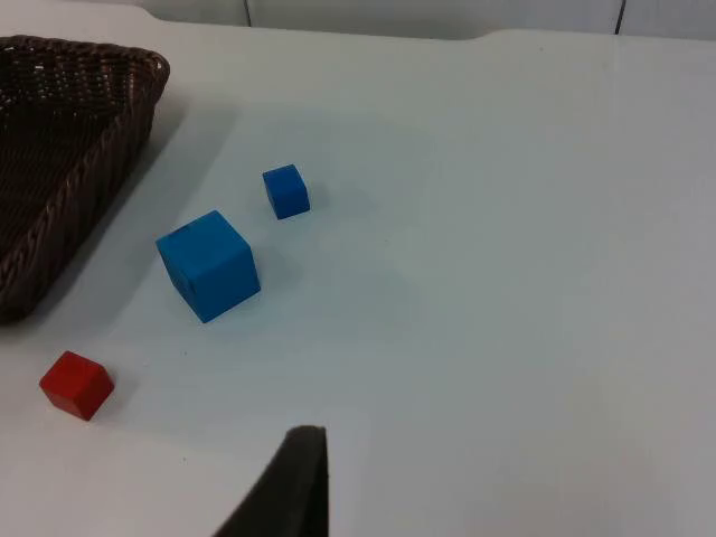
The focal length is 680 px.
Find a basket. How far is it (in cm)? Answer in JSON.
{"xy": [113, 145], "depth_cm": 53.2}
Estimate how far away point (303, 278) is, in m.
0.518
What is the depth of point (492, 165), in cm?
59.0
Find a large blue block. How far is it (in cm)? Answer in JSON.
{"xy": [207, 265], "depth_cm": 46.1}
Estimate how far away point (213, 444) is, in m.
0.431
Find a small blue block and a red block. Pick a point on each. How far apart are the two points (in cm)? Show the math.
Small blue block: pixel (285, 192), depth ≈ 54.3 cm
Red block: pixel (75, 384), depth ≈ 43.4 cm
Offset in the image plane ≈ 18.2 cm
Depth offset = 54.3 - 43.4 = 10.9 cm
Total distance = sqrt(offset in the image plane^2 + depth offset^2) = sqrt(18.2^2 + 10.9^2) = 21.2 cm
